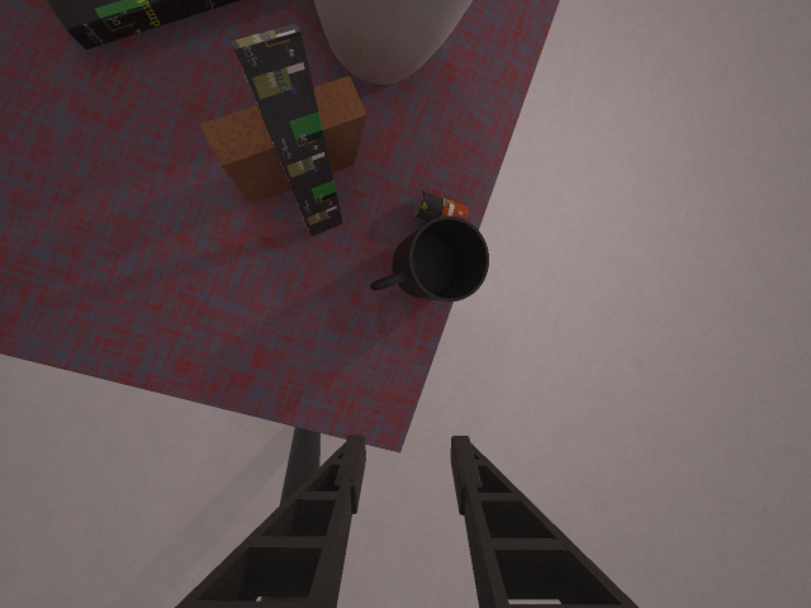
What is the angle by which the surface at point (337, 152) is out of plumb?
~0 degrees

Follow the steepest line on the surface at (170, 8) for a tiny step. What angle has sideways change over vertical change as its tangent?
~0 degrees

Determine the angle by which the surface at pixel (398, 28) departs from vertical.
~3 degrees

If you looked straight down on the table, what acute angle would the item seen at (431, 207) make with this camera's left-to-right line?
~15 degrees

